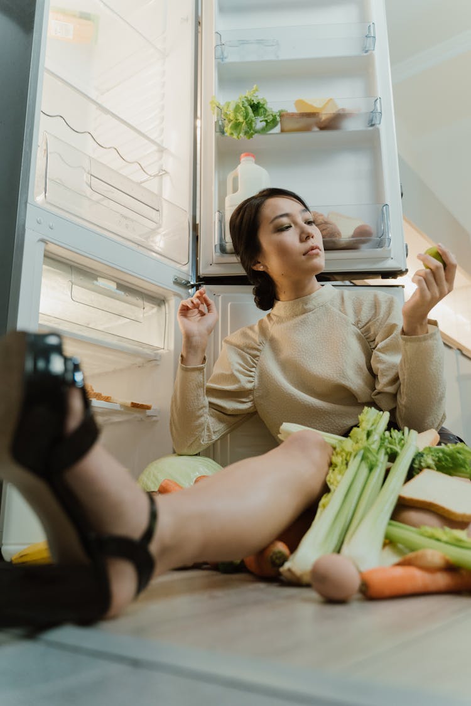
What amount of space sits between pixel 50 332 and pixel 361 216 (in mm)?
1483

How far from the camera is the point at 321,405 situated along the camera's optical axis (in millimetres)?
1430

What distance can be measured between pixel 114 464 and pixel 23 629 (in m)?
0.21

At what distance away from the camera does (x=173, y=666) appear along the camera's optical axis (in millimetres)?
480

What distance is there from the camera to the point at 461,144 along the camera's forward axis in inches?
147

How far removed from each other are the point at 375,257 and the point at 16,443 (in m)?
1.50

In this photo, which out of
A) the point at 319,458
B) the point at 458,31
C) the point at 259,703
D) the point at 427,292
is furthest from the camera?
the point at 458,31

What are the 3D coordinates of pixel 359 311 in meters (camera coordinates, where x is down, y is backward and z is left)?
(-0.11, -1.54, -0.33)

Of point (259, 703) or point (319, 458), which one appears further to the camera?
point (319, 458)

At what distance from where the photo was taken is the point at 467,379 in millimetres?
3582

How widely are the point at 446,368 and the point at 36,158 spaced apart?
275 centimetres

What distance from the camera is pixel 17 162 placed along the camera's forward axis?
1.85 metres

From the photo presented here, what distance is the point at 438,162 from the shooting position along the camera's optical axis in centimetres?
379

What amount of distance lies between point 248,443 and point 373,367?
469mm

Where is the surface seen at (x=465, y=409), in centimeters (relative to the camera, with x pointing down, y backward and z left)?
(34, -350, -138)

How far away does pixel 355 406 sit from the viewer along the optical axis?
4.71 feet

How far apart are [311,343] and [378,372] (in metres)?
0.19

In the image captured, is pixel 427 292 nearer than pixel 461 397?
Yes

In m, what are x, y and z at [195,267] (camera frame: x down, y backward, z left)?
(-0.28, -1.94, 0.13)

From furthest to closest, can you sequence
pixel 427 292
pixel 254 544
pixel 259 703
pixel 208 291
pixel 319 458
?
pixel 208 291 → pixel 427 292 → pixel 319 458 → pixel 254 544 → pixel 259 703

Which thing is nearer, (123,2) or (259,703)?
(259,703)

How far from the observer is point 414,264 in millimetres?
3354

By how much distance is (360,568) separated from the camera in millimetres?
702
